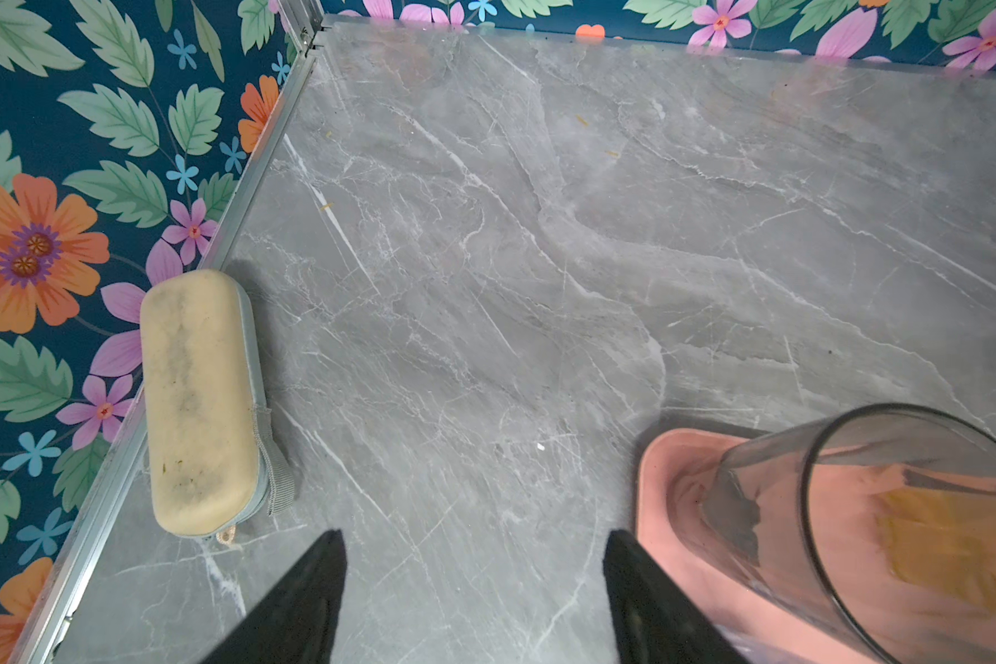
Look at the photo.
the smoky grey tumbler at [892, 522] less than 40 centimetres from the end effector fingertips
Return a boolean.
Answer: true
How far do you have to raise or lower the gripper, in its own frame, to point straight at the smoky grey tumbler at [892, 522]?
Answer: 6.2 centimetres down
